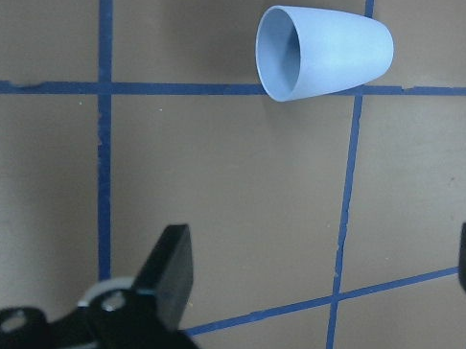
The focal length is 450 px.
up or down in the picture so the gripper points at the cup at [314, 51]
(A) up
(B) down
(A)
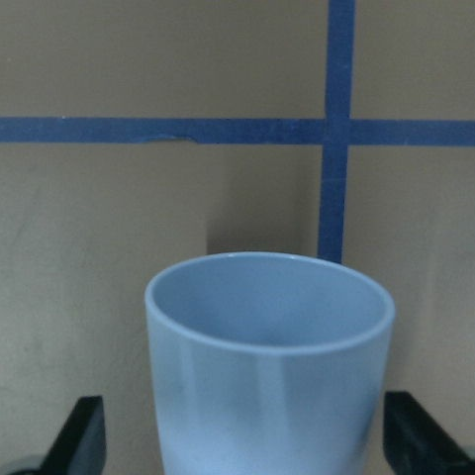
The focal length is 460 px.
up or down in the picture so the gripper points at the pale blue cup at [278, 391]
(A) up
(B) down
(A)
